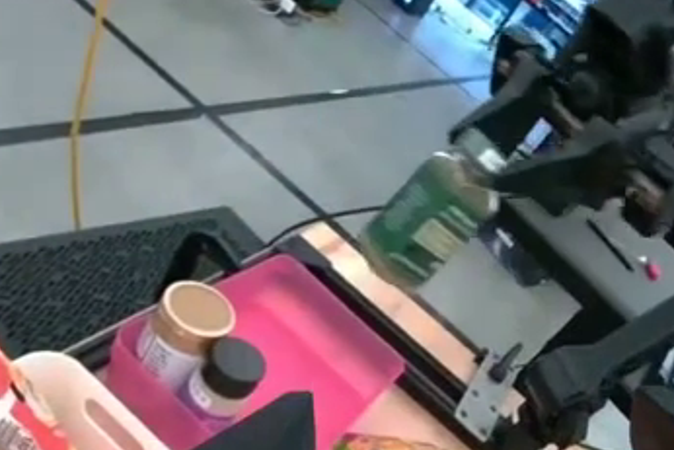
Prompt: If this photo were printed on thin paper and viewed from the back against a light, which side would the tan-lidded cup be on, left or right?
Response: right

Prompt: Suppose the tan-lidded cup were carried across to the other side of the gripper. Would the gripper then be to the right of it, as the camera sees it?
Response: no

